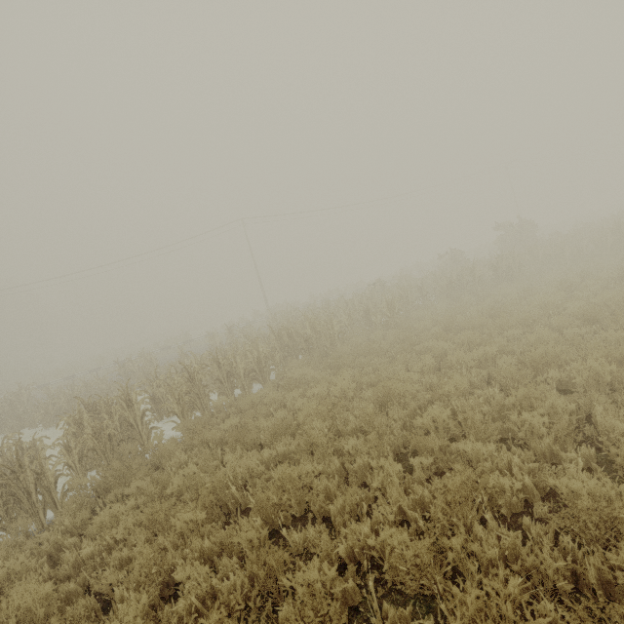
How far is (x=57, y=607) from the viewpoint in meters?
3.93

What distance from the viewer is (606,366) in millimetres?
5059

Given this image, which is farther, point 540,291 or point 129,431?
point 540,291

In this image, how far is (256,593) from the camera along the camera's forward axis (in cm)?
312

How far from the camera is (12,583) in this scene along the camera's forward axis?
4305mm

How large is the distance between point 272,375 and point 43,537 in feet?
27.4

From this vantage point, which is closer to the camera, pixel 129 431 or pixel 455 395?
pixel 455 395

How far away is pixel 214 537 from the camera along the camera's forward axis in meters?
4.19

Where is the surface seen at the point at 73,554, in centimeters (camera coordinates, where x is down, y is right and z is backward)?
(353, -348, -455)

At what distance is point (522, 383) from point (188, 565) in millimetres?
6091

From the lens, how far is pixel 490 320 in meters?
9.83

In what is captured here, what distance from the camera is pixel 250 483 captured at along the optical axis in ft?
17.6

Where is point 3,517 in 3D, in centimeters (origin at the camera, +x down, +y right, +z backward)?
(382, -574, -580)

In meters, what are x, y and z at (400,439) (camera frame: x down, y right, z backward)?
(2.14, 1.48, -5.24)

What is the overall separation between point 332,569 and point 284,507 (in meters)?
1.87

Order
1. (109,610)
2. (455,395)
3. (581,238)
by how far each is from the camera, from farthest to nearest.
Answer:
(581,238)
(455,395)
(109,610)

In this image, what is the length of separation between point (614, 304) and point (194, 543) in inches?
432

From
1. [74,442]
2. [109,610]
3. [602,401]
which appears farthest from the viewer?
[74,442]

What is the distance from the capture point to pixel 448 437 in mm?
5129

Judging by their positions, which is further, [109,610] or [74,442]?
[74,442]

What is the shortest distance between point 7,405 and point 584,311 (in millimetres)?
25101

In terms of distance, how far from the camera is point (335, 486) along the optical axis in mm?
4668

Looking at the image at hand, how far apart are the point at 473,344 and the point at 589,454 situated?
4.72m
